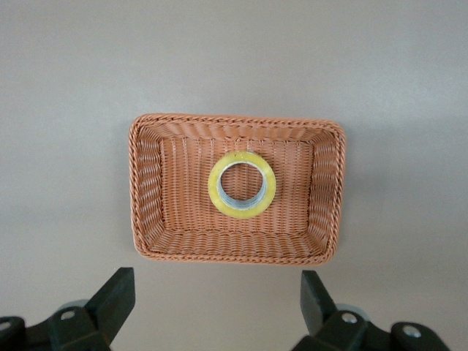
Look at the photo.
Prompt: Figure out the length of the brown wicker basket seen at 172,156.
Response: 34.5 centimeters

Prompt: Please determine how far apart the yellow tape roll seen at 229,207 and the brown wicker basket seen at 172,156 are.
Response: 14.0 centimeters

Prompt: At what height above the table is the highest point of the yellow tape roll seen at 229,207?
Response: 5.8 centimeters

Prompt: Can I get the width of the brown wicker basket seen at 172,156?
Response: 24.3 centimeters

